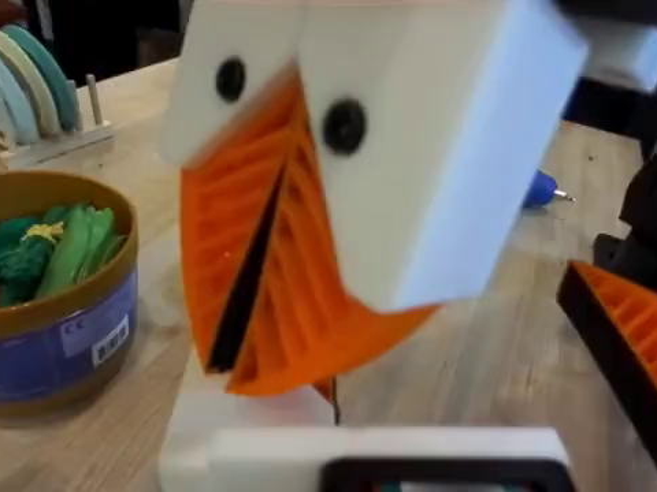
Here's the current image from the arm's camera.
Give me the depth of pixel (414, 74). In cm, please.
Depth: 9.2 centimetres.
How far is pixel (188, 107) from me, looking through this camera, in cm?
I'd say 14.9 centimetres.
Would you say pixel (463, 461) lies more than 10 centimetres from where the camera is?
no
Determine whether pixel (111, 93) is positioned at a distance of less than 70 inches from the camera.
yes
